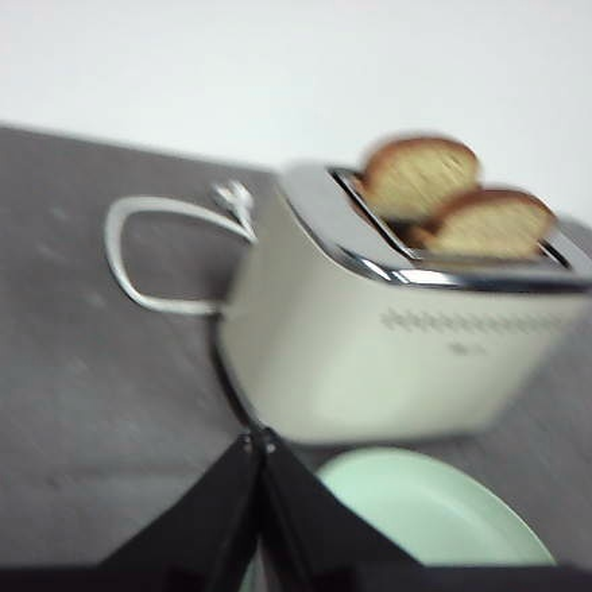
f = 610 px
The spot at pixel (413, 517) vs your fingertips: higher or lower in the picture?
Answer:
lower
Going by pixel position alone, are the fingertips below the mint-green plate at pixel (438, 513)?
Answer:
no
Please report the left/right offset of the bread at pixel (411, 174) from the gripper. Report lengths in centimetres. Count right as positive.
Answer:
+11.2
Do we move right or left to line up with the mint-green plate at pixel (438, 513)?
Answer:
right
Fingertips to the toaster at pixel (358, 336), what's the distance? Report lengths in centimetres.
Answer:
26.5
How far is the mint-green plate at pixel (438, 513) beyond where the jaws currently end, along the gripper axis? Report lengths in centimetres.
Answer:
27.0
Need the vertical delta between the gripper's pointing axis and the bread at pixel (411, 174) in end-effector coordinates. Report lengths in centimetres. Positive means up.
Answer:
+1.8
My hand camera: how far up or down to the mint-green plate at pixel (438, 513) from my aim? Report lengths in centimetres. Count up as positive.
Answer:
-22.4
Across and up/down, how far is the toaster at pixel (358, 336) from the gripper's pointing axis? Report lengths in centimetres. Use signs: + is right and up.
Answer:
(+6.4, -7.1)
